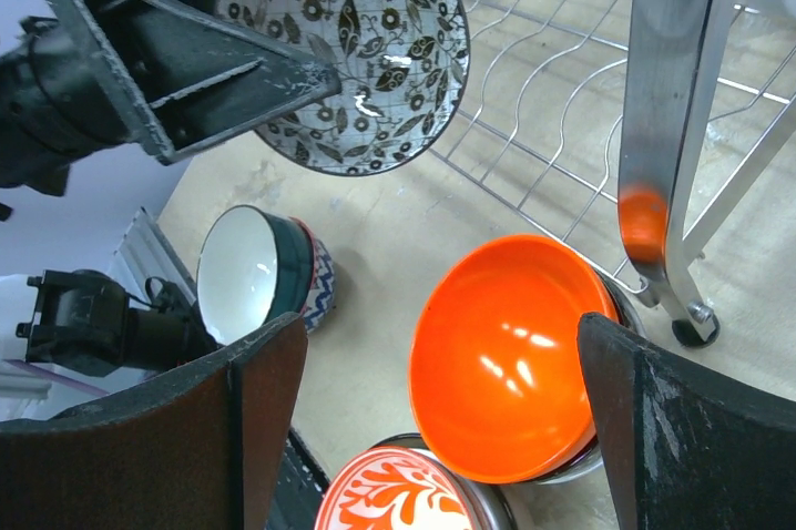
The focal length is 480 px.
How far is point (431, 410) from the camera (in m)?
0.239
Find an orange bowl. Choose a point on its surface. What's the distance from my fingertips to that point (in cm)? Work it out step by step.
Where the fingertips would meet: pixel (441, 321), depth ≈ 15.0 cm
Orange bowl: pixel (501, 410), depth ≈ 23.2 cm
Ahead = object depth − fingertip depth = 23.2 − 15.0 = 8.2 cm
Right of the fingertips ≈ 2.8 cm
Down from the fingertips ≈ 5.2 cm
Distance = √(ahead² + right² + down²) = √(8.2² + 2.8² + 5.2²) = 10.1 cm
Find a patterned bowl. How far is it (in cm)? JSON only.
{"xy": [394, 41], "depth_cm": 23.6}
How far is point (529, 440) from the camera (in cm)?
20.9
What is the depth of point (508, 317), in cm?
25.4
